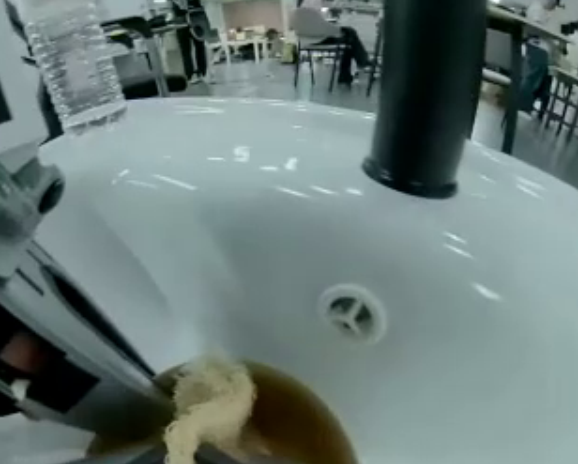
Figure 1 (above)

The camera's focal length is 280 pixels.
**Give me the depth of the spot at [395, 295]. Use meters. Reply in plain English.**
The distance from the camera to the spot at [395, 295] is 0.104m.

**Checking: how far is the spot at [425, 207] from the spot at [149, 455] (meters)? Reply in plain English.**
The Euclidean distance from the spot at [425, 207] to the spot at [149, 455] measures 0.140m.

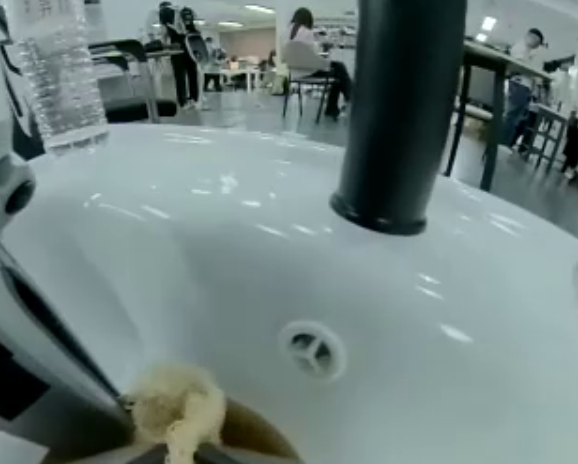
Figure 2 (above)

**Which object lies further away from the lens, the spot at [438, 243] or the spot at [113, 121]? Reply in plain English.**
Between the spot at [438, 243] and the spot at [113, 121], the one lying at greater depth is the spot at [113, 121].

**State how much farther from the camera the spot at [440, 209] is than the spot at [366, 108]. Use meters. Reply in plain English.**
Compared with the spot at [366, 108], the spot at [440, 209] is farther from the lens by 0.032m.

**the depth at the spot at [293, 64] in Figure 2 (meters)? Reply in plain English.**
The spot at [293, 64] in Figure 2 has a depth from the camera of 2.830m.

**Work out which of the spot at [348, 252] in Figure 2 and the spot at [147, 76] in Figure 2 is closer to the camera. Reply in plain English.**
Comparing the spot at [348, 252] in Figure 2 with the spot at [147, 76] in Figure 2, the nearer to the camera is the spot at [348, 252] in Figure 2.

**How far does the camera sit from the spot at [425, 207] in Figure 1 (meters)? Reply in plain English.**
The camera's distance to the spot at [425, 207] in Figure 1 comes out to 0.120m.

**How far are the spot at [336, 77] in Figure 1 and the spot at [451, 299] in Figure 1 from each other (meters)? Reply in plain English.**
A string stretched from the spot at [336, 77] in Figure 1 to the spot at [451, 299] in Figure 1 would measure 3.652m.

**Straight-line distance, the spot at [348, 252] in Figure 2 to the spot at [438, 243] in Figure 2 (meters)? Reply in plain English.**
The segment joining the spot at [348, 252] in Figure 2 and the spot at [438, 243] in Figure 2 has a length of 0.040m.

